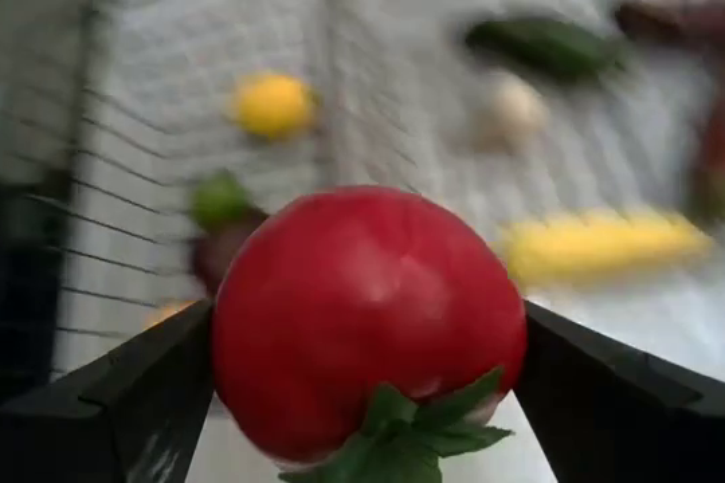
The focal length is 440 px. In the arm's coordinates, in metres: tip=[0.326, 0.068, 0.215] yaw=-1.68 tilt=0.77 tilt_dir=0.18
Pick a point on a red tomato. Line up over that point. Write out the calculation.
Red tomato: at (369, 322)
Spot straight below the gripper: (361, 317)
Error right in the picture ≈ 0.007 m
Error up in the picture ≈ -0.008 m
Picture right, in the arm's axes = (cos(yaw), sin(yaw)) = (cos(-1.68), sin(-1.68)) = (-0.109, -0.994)
Picture up, in the arm's axes = (-sin(yaw), cos(yaw)) = (0.994, -0.109)
Move = error right × picture right + error up × picture up = 0.007 × (-0.109, -0.994) + (-0.008) × (0.994, -0.109) = (-0.009, -0.006) m
New position = tip + move = (0.326, 0.068) + (-0.009, -0.006) = (0.317, 0.062) m
Length of the move = √((-0.009)² + (-0.006)²) = 0.011 m
Already lined up (within 0.02 m)? 0.011 < 0.02, so yes
